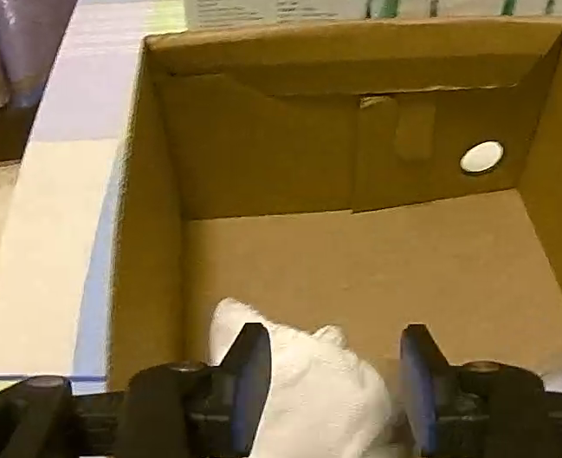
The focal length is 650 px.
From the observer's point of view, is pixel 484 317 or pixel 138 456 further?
pixel 484 317

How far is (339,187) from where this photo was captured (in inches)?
14.31

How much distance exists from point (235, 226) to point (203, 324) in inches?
2.61

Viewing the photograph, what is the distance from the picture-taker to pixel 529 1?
1.300 feet

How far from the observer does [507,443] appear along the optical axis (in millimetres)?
77

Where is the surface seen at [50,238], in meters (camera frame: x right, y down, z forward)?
(-0.139, 0.007, 0.373)

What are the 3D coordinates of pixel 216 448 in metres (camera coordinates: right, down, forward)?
(-0.011, 0.035, 0.100)

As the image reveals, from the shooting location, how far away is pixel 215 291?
13.73 inches

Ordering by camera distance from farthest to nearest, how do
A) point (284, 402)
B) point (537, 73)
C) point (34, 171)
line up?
point (34, 171), point (537, 73), point (284, 402)

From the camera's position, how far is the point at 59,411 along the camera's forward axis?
0.289 feet

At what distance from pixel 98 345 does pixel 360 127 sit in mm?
178

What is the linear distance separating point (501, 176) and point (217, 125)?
173 mm

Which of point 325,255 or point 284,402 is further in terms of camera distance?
point 325,255

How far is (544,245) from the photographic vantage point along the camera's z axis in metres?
0.352

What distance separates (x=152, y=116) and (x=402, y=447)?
184mm

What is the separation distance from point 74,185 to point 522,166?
0.913 ft

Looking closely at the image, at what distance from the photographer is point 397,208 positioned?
379 millimetres

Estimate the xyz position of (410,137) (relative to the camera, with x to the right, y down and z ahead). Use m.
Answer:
(0.068, -0.048, 0.334)

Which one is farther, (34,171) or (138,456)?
(34,171)

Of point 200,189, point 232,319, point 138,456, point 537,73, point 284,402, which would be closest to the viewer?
point 138,456

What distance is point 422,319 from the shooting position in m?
0.332

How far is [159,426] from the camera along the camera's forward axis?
84mm

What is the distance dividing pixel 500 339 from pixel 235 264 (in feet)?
0.490
